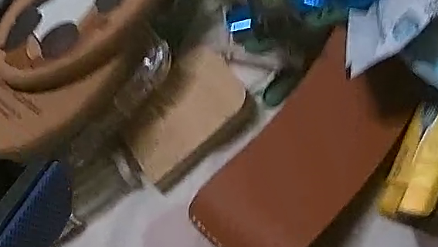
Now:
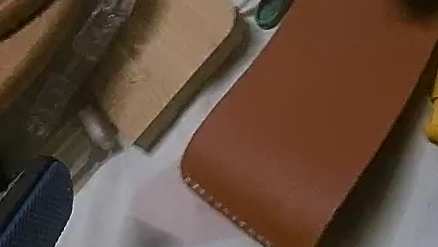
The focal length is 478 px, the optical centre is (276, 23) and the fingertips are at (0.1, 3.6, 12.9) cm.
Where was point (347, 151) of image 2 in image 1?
[314, 213]
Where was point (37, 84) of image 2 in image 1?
[82, 129]
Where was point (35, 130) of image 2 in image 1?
[75, 162]
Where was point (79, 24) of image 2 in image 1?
[121, 86]
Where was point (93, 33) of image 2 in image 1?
[131, 95]
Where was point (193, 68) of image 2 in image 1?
[208, 132]
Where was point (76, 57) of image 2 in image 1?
[115, 112]
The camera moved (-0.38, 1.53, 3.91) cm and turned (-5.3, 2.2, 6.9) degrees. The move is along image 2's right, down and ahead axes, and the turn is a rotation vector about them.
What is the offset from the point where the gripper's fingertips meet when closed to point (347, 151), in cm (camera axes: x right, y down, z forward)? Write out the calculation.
Same point in image 1: (314, 213)
Lens distortion: significant, but it mostly cancels in the depth
With the camera's turn undone = (314, 213) rotated by (5.3, -2.2, -6.9) degrees = (314, 158)
Parallax in x = 314 − 347 = -33 px
Pixels from centre = 314 − 276 = 38 px
Depth = (focal length × move right − pixels from centre × move ahead) ÷ parallax = (478 × (-0.38) − 38 × 3.91) ÷ (-33) = (-181.64 − 148.58) ÷ (-33) = -330.22 ÷ (-33) = 10.0 cm
Right of the camera = (x − centre x) × depth ÷ focal length = (347 − 276) × 10.0 ÷ 478 = 1.5 cm
Down from the camera = (y − centre y) × depth ÷ focal length = (151 − 23) × 10.0 ÷ 478 = 2.7 cm
From the fingertips = (right, down, depth) − fingertips = (1.5, 2.7, 10.0) − (0.1, 3.6, 12.9) = (1.4, -0.9, -2.9) cm
Is that point where the fingertips would close? maybe
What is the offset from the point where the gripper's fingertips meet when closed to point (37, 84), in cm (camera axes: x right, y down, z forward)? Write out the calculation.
Same point in image 1: (82, 129)
Lens distortion: too large to triangulate
Depth ≈ 13.8 cm
Right of the camera ≈ -7.6 cm
Down from the camera ≈ 2.0 cm
From the fingertips = (right, down, depth) − fingertips = (-7.6, 2.0, 13.8) − (0.1, 3.6, 12.9) = (-7.7, -1.6, 0.9) cm
Is that point where the fingertips would close? no
